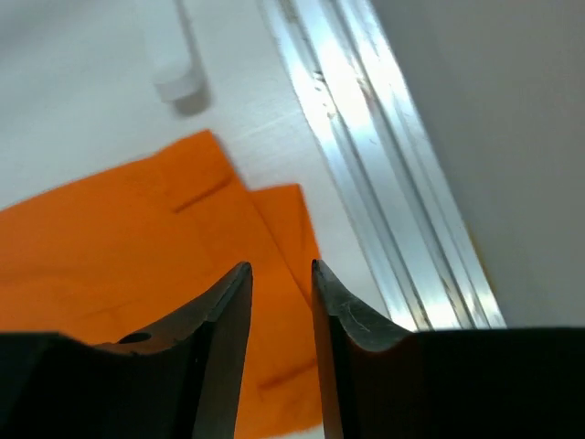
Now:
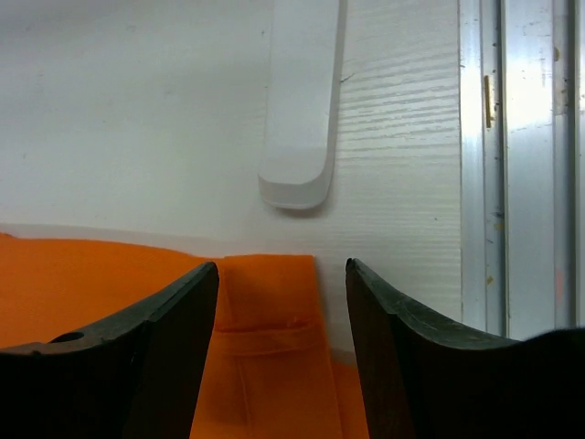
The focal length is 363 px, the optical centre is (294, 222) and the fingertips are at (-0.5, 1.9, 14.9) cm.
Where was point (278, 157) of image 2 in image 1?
[160, 68]
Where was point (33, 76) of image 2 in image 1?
out of view
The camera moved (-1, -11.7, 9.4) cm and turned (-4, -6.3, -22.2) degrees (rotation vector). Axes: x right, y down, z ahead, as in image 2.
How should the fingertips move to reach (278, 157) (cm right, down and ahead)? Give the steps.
Match in image 1: (160, 68)
Lens distortion: small
With the camera's turn undone = (160, 68) rotated by (4, 6.3, 22.2) degrees = (272, 9)
Disparity in y = 9 - 157 = -148 px
Pixels from centre = 9 - 222 = -213 px
Depth = (focal length × move down - pixels from centre × move ahead) / disparity = (363 × (-11.7) - (-213) × 9.4) / (-148) = (-4247.1 - (-2002.2)) / (-148) = -2244.9 / (-148) = 15.2 cm
Right of the camera = (x - centre x) × depth / focal length = (278 - 294) × 15.2 / 363 = -0.7 cm
Down from the camera = (y - centre y) × depth / focal length = (157 - 222) × 15.2 / 363 = -2.7 cm
From the fingertips = (right, down, depth) - fingertips = (-0.7, -2.7, 15.2) - (-0.5, 1.9, 14.9) = (-0.2, -4.6, 0.3) cm
Would the fingertips close on that exact spot? no
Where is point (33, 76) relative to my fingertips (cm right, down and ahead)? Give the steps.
Match in image 1: out of view, so can't triangulate
Estimated depth ≈ 20.6 cm
Right of the camera ≈ -15.1 cm
Down from the camera ≈ -8.4 cm
From the fingertips = (right, down, depth) - fingertips = (-15.1, -8.4, 20.6) - (-0.5, 1.9, 14.9) = (-14.6, -10.3, 5.7) cm
Would the fingertips close on that exact spot? no
